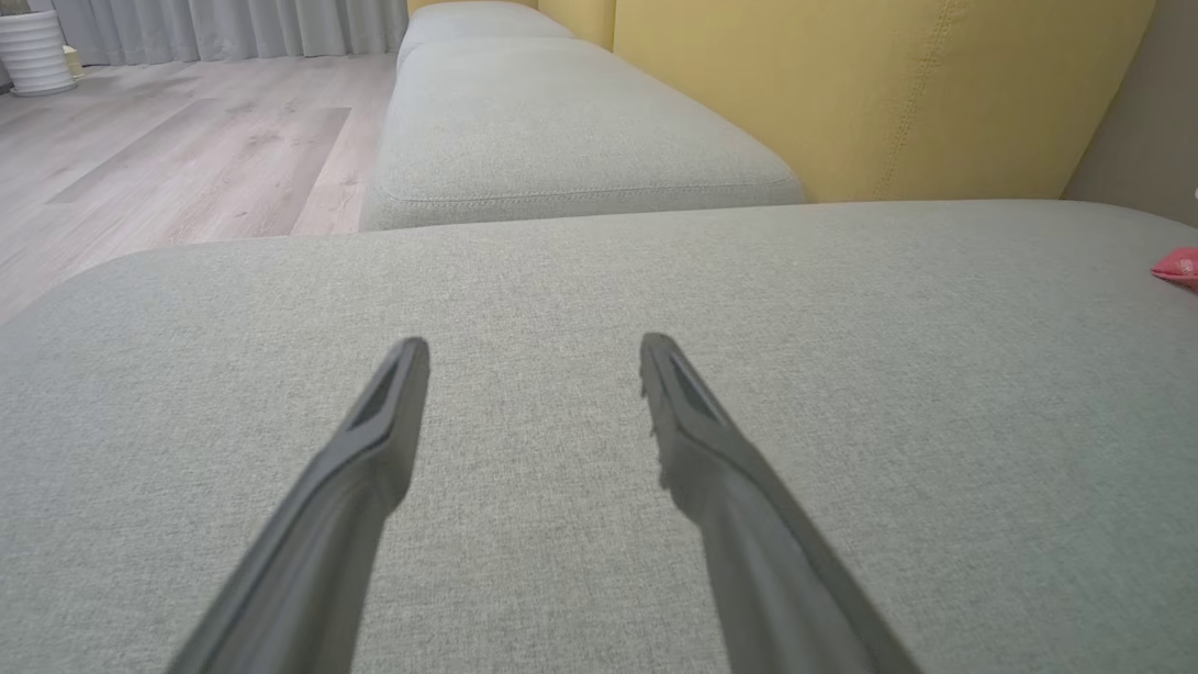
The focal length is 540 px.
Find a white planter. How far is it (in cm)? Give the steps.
Location: (30, 52)
Edge pixels: (1, 60), (63, 42)
Size in pixels = sqrt((63 - 1)**2 + (60 - 42)**2) = 65 px
Physical size ~ 28.4 cm
Distance = focal length * physical size / size in pixels = 540 * 28.4 / 65 = 235.9 cm
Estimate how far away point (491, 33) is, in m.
1.610
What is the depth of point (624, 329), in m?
0.310
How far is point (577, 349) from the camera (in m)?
0.295
